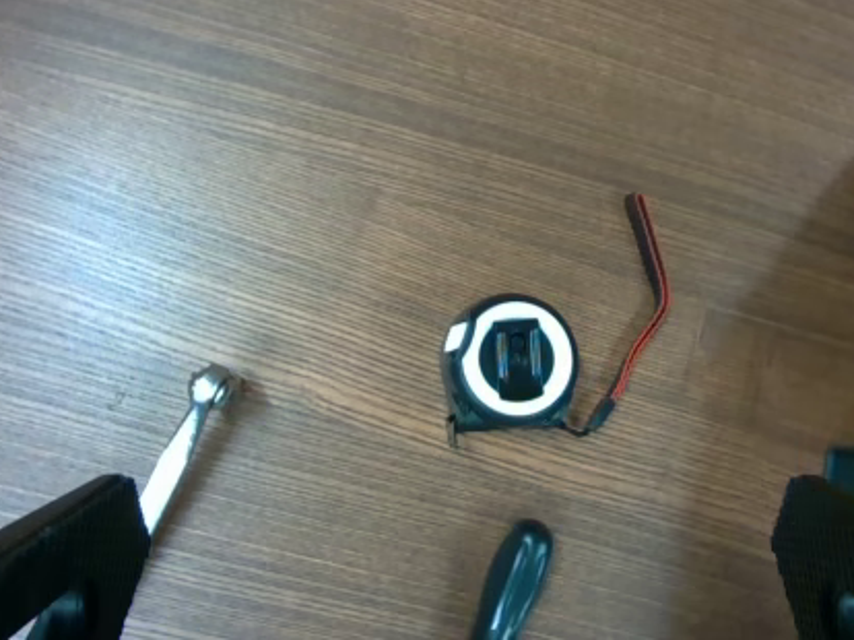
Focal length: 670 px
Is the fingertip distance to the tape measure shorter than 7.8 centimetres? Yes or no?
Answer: no
